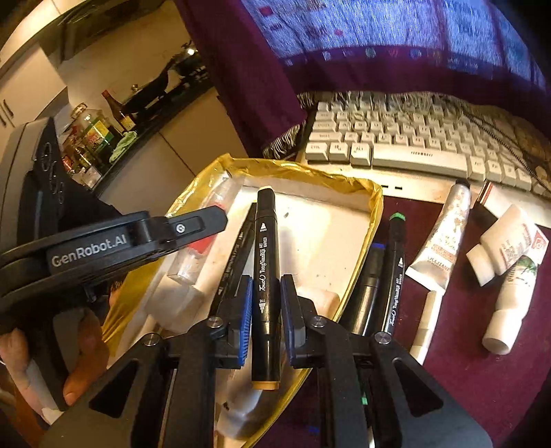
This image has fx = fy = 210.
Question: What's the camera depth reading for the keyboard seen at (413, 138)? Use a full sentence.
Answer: The keyboard seen at (413, 138) lies at roughly 0.165 m from the camera.

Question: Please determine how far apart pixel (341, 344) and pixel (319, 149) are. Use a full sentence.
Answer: The segment joining pixel (341, 344) and pixel (319, 149) has a length of 0.199 m.

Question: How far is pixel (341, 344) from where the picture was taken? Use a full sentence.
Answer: The range from the camera to pixel (341, 344) is 0.062 m.

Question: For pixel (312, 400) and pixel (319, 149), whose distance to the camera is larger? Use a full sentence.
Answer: Comparing pixel (312, 400) with pixel (319, 149), the object at greater depth is pixel (319, 149).

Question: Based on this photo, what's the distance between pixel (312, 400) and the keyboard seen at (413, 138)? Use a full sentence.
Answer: Pixel (312, 400) and the keyboard seen at (413, 138) sit about 0.251 m from each other.

